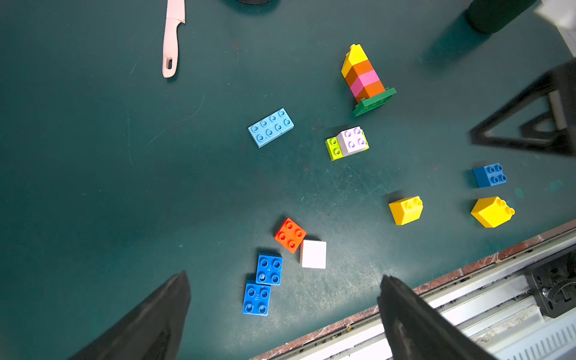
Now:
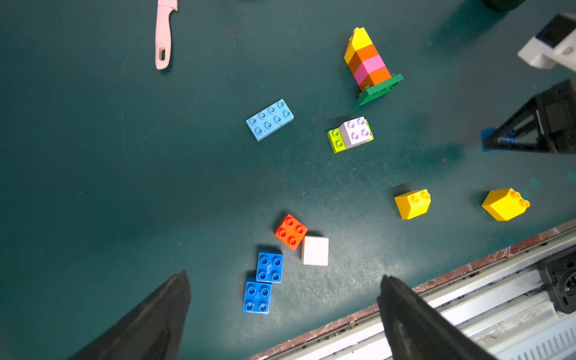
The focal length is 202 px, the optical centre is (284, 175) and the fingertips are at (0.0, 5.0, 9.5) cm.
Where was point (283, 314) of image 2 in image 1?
[282, 316]
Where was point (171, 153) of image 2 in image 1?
[175, 157]
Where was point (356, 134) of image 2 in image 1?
[352, 143]
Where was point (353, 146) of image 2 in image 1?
[349, 154]
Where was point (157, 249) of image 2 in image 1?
[159, 250]
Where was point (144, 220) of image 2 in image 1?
[147, 221]
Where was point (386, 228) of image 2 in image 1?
[381, 233]
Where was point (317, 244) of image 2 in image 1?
[316, 248]
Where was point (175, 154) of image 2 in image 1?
[179, 158]
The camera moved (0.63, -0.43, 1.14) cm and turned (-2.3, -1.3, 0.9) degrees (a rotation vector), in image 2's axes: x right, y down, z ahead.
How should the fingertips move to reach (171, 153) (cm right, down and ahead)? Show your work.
Same point in image 1: (175, 157)
Lens distortion: small
With the camera's turn undone = (175, 157) rotated by (2.3, 1.3, -0.9) degrees = (180, 151)
Shift in x = 180 - 171 = 9 px, too small to triangulate
Depth ≈ 27.4 cm
Right of the camera ≈ -15.4 cm
Down from the camera ≈ -2.8 cm
Offset = (right, down, depth) - fingertips = (-15.4, -2.8, 27.4) - (0.0, 5.0, 9.5) = (-15.4, -7.8, 17.9) cm
Between the fingers? no
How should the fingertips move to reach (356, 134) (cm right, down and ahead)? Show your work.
Same point in image 1: (352, 143)
Lens distortion: small
With the camera's turn undone = (352, 143) rotated by (2.3, 1.3, -0.9) degrees = (357, 133)
Shift in x = 357 - 356 = 1 px, too small to triangulate
Depth ≈ 27.5 cm
Right of the camera ≈ 9.7 cm
Down from the camera ≈ -5.2 cm
Offset = (right, down, depth) - fingertips = (9.7, -5.2, 27.5) - (0.0, 5.0, 9.5) = (9.7, -10.2, 18.0) cm
Between the fingers? no
